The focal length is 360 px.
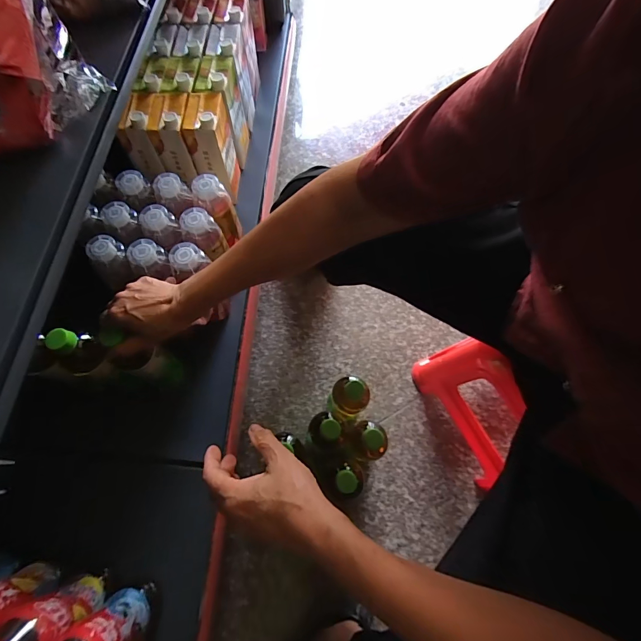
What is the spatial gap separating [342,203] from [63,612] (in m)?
0.568

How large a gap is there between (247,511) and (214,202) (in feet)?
1.572

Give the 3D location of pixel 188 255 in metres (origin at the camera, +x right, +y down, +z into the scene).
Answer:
(-0.204, -0.100, 0.524)

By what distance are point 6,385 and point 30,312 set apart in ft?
0.168

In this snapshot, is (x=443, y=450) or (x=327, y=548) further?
(x=443, y=450)

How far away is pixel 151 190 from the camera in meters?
0.620

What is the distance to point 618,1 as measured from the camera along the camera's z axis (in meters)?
0.165

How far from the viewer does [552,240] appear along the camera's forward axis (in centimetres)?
24.9

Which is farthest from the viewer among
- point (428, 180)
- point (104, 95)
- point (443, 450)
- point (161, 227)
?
point (443, 450)

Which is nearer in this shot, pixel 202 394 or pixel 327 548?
pixel 327 548

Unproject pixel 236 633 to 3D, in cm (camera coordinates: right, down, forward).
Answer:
(-15.9, 57.4, 66.5)

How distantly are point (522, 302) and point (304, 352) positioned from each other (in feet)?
1.652

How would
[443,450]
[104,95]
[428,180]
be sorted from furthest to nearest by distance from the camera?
[443,450] → [104,95] → [428,180]

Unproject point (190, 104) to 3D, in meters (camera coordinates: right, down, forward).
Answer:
(-0.244, -0.407, 0.635)

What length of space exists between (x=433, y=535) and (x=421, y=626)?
1.748 feet

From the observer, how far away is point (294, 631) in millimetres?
678

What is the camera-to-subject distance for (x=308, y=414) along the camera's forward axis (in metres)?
0.775

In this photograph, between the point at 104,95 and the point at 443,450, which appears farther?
the point at 443,450

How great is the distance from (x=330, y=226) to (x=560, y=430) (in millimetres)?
296

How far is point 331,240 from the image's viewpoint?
14.71 inches

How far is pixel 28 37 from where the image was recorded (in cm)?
24.4

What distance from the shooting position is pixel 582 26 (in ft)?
0.584

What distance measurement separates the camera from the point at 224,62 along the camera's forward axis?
2.206ft
